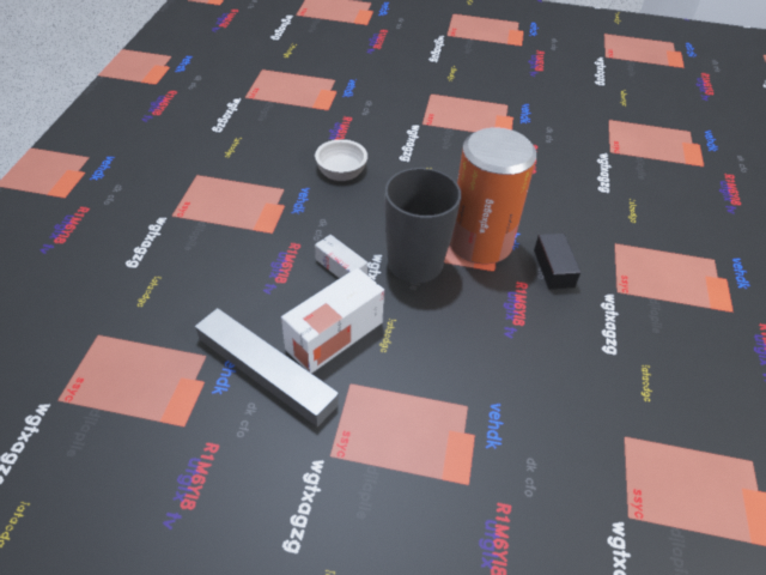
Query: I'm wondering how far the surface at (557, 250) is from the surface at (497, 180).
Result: 11 cm
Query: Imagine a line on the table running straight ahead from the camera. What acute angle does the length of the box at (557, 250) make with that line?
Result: 9 deg
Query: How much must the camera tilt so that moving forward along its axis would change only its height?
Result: 42 deg
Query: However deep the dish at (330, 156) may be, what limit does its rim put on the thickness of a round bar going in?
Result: 5 cm
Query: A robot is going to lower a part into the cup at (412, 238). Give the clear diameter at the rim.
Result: 6 cm
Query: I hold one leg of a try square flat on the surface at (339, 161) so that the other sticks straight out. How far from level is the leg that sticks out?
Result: 88 deg
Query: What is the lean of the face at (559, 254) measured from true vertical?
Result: 90 deg
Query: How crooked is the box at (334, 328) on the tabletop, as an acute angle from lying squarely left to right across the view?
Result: 43 deg
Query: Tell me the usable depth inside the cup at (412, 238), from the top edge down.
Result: 8 cm
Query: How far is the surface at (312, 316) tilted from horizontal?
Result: 0 deg
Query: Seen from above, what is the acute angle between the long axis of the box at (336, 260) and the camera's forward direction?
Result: 48 deg
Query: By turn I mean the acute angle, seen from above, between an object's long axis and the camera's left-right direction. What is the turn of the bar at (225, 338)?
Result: 38 deg
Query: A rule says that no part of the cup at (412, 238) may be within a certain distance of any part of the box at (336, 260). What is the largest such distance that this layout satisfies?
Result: 2 cm
